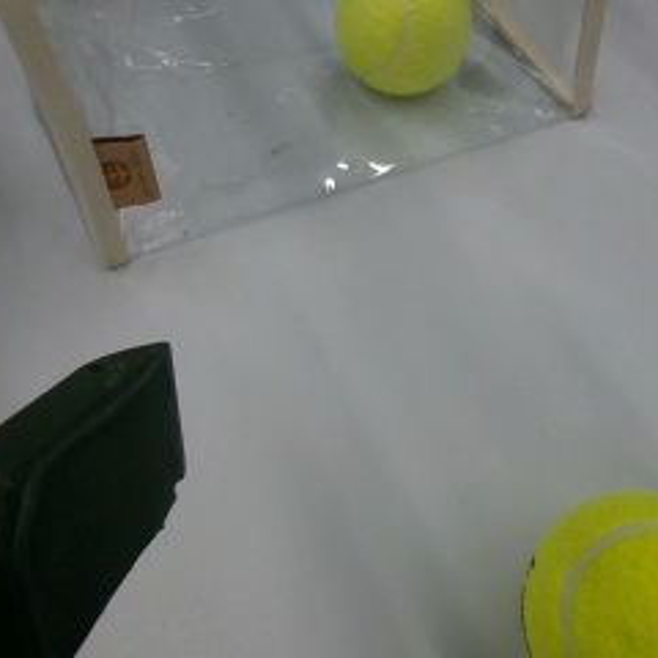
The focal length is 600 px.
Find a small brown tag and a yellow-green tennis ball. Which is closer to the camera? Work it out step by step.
Small brown tag: at (124, 157), depth: about 21.2 cm
Yellow-green tennis ball: at (404, 37), depth: about 27.2 cm
Depths: 21.2 < 27.2
Answer: small brown tag
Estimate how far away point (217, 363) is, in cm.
22.8
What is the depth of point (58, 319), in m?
0.232
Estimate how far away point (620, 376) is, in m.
0.238
